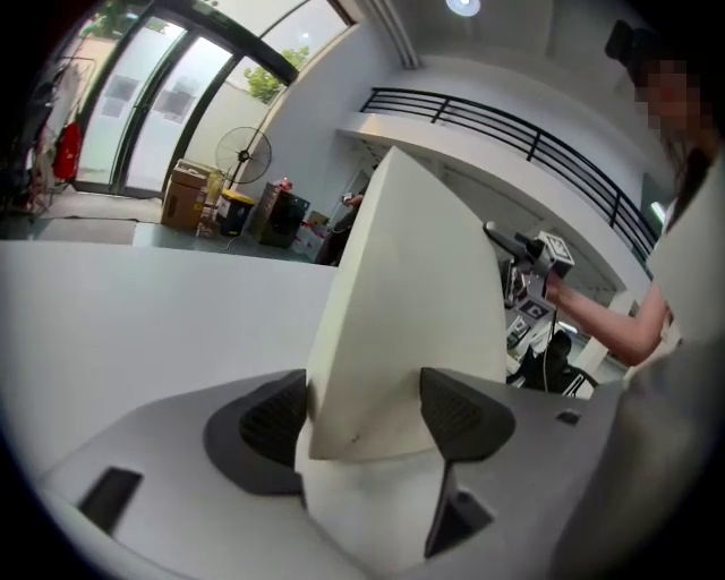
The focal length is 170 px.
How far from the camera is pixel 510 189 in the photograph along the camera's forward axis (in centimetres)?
155.9

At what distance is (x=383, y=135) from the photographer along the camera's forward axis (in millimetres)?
2132

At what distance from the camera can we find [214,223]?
1.629 meters

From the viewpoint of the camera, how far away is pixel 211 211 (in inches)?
60.96

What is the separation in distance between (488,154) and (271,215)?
2982mm

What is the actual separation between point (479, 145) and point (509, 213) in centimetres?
139.0

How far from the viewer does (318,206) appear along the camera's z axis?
3.490 m

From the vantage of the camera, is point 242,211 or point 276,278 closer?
point 276,278

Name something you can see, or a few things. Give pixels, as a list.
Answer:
- board [419, 283]

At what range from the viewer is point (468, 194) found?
2694 millimetres

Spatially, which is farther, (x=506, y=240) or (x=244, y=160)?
(x=244, y=160)

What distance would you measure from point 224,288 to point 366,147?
4.433m

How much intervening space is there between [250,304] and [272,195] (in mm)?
2513

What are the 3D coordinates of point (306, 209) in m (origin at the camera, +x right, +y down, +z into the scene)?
(-0.877, -1.223, 2.464)

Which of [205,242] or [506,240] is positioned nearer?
[506,240]

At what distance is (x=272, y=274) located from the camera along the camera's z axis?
282 mm

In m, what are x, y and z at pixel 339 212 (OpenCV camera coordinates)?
(-0.578, -1.859, 4.021)

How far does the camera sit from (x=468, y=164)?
1.695 m
